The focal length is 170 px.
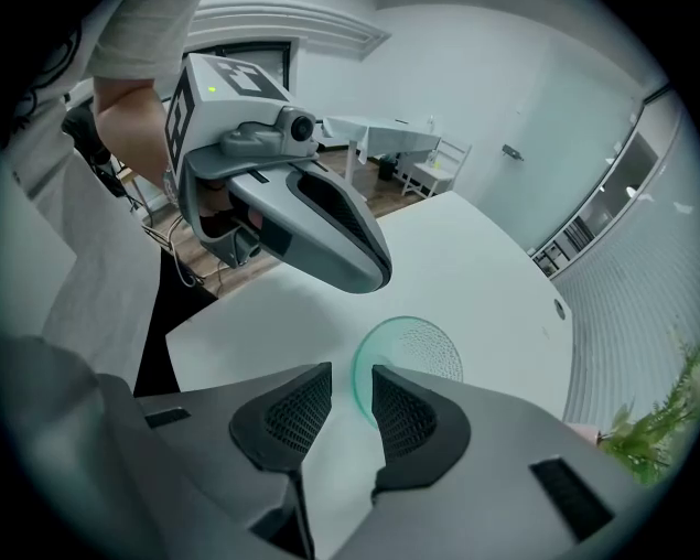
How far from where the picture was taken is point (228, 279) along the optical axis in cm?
100.6

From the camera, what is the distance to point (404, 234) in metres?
0.313

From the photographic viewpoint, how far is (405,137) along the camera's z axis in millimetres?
1176

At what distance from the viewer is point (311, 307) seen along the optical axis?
21.2cm

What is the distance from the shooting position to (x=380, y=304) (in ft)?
0.750

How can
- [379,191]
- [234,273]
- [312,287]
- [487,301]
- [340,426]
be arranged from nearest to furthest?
1. [340,426]
2. [312,287]
3. [487,301]
4. [234,273]
5. [379,191]

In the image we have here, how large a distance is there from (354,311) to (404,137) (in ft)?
5.507

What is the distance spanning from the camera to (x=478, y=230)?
0.373 m

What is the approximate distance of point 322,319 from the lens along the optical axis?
0.676 feet

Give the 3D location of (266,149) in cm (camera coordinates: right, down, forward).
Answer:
(-7.1, -11.1, 11.1)

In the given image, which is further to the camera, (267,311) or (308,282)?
(308,282)

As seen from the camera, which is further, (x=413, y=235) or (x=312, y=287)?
(x=413, y=235)

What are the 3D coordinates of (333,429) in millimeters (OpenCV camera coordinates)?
(-18, 163, 144)

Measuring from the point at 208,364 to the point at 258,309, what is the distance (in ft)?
0.311

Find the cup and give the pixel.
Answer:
(412,355)

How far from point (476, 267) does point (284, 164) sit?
1.228 feet

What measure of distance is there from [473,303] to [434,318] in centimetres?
9.4

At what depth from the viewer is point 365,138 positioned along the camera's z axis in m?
1.022
